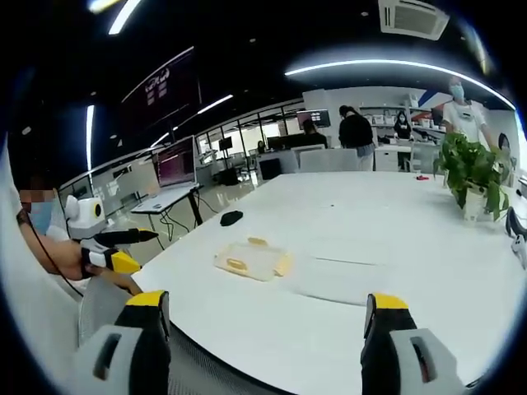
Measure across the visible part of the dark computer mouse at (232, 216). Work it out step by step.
Real size ≈ 9.3 cm
Opposite edges: (220, 222), (242, 213)
Size in the image = √((242 − 220)² + (222 − 213)²) = 24 px
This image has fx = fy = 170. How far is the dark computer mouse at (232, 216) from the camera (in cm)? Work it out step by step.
Distance from the camera = focal length × real size ÷ size in the image = 170 × 9.3 ÷ 24 = 65.9 cm
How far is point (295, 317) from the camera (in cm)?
25.0
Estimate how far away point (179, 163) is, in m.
0.78
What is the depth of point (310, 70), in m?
3.13
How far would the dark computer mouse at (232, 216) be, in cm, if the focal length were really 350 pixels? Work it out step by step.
Distance from the camera = focal length × real size ÷ size in the image = 350 × 9.3 ÷ 24 = 135.6 cm
